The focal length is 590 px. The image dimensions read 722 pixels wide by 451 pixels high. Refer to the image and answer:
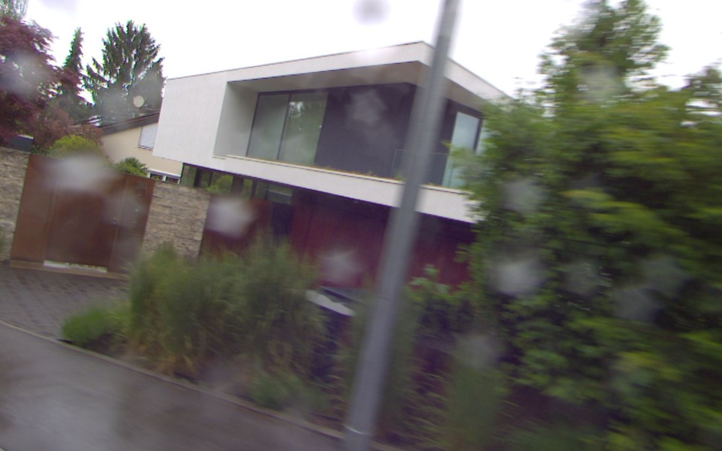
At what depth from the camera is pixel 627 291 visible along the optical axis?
4.00 m

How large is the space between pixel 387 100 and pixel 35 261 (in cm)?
899

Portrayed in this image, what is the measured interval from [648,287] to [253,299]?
2.85m

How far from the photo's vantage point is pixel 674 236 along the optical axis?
2993 mm

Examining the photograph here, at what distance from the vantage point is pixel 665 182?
3290mm

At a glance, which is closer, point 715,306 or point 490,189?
point 715,306

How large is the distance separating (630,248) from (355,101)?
1391cm

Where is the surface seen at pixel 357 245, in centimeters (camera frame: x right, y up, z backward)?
(-6, -40, -1253)

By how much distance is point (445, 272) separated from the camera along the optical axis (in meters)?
10.3

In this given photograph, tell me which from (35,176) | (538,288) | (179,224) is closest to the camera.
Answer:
(538,288)

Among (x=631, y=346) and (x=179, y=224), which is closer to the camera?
(x=631, y=346)

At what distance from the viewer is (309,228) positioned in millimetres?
14253

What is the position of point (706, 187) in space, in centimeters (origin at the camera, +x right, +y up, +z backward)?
(181, 19, -309)

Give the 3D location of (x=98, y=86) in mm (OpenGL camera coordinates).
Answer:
(-23836, 12179, -54042)

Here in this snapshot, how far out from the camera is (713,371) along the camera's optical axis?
3.07m

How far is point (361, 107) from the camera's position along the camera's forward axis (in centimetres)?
1647

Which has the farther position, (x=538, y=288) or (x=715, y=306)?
(x=538, y=288)

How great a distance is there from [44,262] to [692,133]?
11812 mm

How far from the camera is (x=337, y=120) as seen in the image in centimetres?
1744

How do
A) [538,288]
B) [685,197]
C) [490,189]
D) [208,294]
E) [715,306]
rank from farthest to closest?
[208,294] > [490,189] > [538,288] > [685,197] > [715,306]

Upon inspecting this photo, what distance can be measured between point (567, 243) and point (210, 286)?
2.88 meters

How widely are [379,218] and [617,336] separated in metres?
8.99

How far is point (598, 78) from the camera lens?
3.19m
